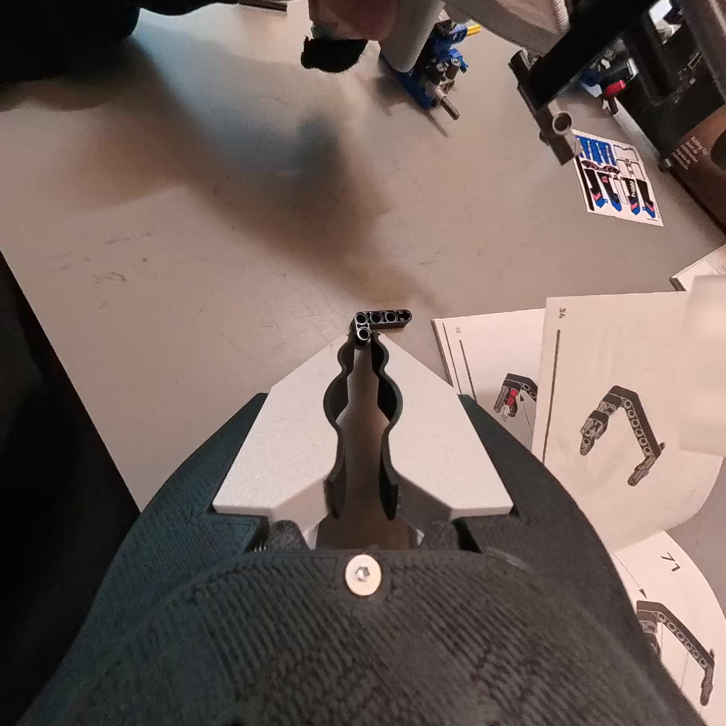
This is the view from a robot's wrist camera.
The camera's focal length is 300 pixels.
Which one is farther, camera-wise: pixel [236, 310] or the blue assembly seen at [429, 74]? The blue assembly seen at [429, 74].
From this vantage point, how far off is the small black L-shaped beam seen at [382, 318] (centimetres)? 15.9 cm.
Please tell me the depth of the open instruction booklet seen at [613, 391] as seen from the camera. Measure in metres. 0.120 m.
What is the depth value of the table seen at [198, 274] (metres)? 0.146 m.
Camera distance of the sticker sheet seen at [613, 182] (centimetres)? 25.0 cm.
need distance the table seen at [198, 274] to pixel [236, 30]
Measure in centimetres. 17.6 cm.
